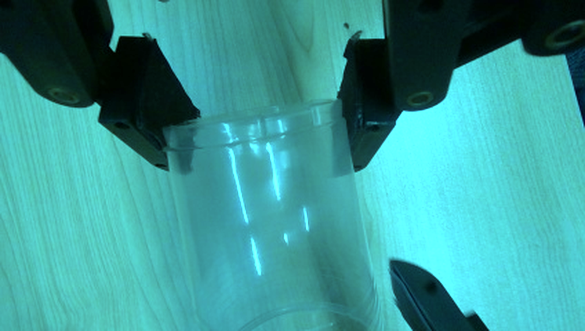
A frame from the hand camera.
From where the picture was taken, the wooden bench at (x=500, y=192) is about 0.155 meters away.
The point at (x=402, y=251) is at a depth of 0.159 meters.
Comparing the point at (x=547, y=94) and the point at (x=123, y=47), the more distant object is the point at (x=547, y=94).
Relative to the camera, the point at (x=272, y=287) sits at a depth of 0.078 meters.
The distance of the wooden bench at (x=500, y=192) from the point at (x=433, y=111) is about 0.054 meters.
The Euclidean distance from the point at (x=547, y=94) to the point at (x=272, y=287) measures 0.171 meters.
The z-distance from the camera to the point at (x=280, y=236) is 0.077 meters.
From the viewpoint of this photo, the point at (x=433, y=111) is 0.160 meters away.
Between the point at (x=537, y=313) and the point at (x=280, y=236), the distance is 0.157 meters.
